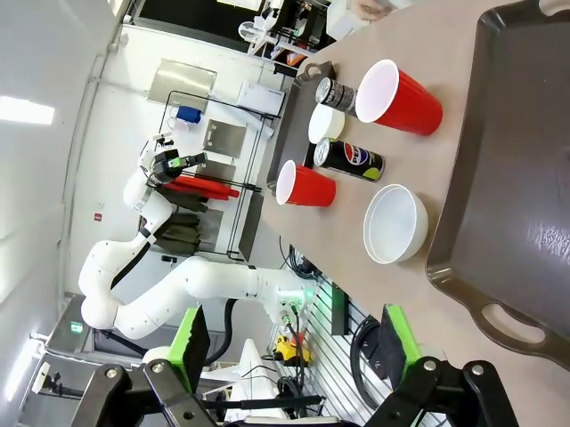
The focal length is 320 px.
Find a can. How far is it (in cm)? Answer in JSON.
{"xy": [335, 155], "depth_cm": 50.7}
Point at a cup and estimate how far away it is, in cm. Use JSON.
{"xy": [393, 100], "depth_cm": 38.0}
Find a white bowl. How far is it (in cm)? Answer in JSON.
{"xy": [396, 215], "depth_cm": 48.6}
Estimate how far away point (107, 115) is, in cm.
381.0
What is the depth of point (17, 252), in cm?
229.9
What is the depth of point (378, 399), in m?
0.628
